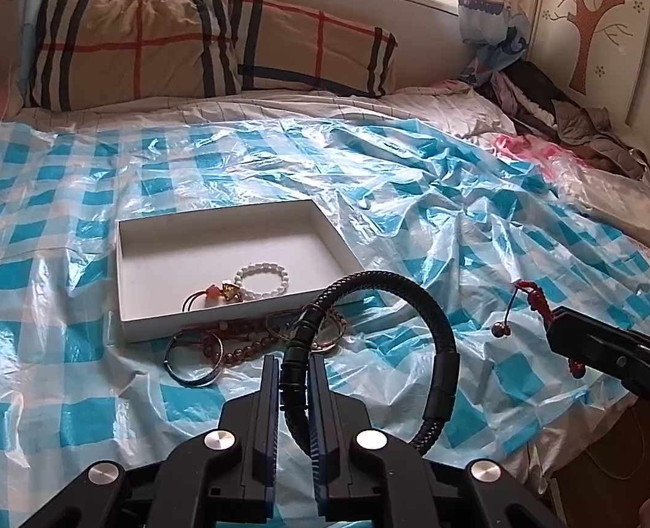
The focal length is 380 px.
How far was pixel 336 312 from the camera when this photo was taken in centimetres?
44.8

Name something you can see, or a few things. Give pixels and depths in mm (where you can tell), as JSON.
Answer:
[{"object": "black braided leather bracelet", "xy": [436, 339]}, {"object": "white tray", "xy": [144, 235], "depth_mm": 472}, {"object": "red cord charm", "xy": [216, 294]}, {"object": "blue-and-white checked plastic sheet", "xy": [15, 302], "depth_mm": 329}, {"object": "white bead bracelet", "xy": [263, 281]}]

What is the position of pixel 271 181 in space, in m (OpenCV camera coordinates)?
(-0.097, -0.151, 0.675)

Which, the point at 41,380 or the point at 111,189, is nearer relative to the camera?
the point at 41,380

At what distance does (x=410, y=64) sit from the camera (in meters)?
1.32

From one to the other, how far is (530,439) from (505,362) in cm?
9.7

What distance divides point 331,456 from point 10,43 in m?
1.46

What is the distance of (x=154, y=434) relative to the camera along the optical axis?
0.847 ft

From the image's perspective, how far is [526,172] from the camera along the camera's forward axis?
79.3 centimetres

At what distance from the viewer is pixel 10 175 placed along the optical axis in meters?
0.56

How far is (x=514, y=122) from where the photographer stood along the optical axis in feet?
4.18

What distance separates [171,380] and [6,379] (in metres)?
0.18

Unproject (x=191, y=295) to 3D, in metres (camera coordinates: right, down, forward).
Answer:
(-0.157, 0.037, 0.422)

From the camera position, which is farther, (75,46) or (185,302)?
(75,46)

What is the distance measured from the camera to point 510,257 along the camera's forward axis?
57.0 cm

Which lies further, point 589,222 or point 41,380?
point 589,222

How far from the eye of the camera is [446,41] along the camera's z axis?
133.3 centimetres

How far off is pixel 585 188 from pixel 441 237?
57.4 centimetres
